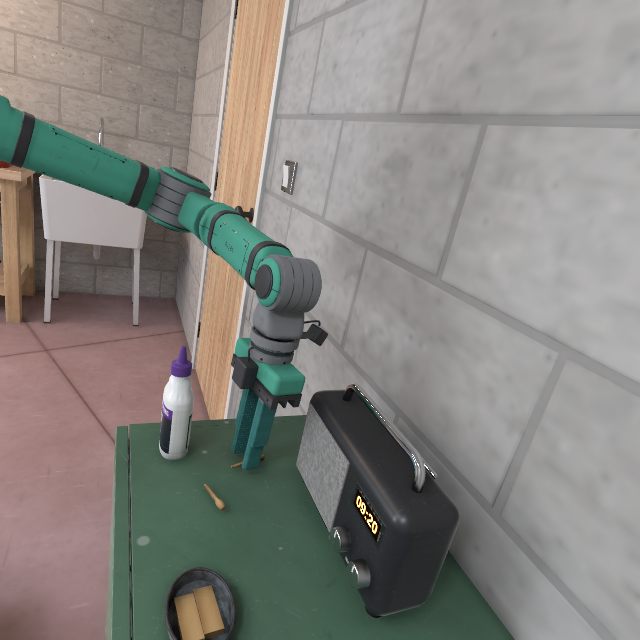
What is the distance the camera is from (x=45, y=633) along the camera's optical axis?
1.143 metres

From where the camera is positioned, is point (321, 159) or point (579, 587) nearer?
point (579, 587)

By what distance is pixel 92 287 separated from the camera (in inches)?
128.59

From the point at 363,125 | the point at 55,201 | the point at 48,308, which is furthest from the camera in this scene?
the point at 48,308

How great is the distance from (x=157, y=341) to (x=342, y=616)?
2.525m

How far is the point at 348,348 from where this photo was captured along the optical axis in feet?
2.948

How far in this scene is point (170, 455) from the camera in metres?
0.661

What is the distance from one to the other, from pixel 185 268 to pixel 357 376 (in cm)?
247.2

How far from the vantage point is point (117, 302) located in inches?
127.30

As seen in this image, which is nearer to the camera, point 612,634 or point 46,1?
point 612,634

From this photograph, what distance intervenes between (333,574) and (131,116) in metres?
3.175

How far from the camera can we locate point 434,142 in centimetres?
67.8

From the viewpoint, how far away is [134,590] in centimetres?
47.4

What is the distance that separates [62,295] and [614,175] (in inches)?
135.46

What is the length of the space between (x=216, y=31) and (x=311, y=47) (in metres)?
1.582

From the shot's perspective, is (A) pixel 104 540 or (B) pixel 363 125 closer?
(B) pixel 363 125

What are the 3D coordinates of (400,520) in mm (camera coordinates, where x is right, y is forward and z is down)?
(80, 441, 198)

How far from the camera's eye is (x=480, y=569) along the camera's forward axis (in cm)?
56.1

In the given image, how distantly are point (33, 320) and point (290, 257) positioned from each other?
8.954 feet

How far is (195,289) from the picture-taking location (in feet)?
8.706

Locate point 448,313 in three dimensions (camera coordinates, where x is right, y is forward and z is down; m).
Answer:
(0.183, 0.635, -0.009)

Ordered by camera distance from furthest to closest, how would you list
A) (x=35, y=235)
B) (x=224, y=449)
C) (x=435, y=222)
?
1. (x=35, y=235)
2. (x=224, y=449)
3. (x=435, y=222)

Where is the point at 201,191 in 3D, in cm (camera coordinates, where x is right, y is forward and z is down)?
(-21.8, 82.3, -23.7)
